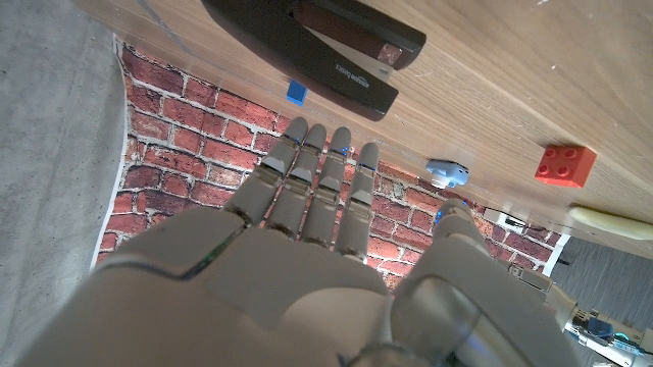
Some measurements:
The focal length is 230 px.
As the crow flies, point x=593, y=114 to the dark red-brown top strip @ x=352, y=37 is 7.1 inches.
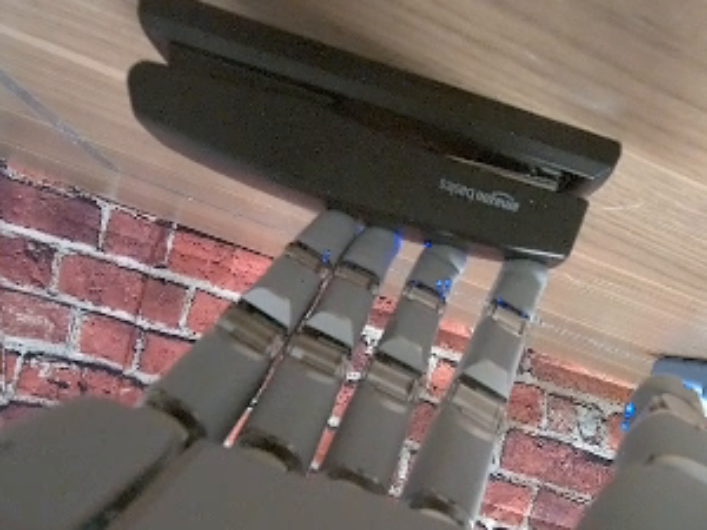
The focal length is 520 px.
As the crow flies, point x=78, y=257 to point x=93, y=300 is 2.3 inches.
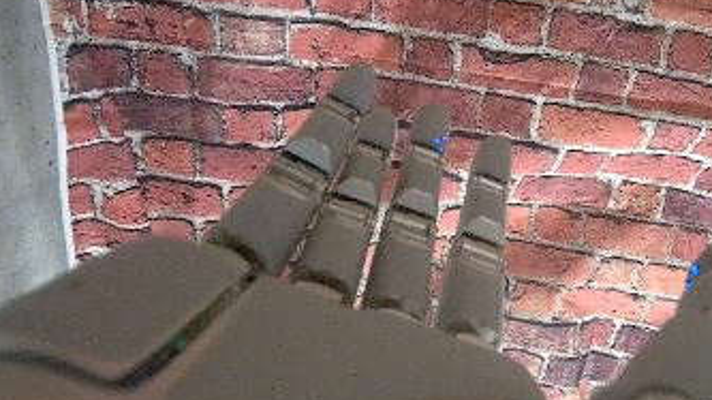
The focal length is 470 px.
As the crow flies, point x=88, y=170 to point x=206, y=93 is 7.8 inches.
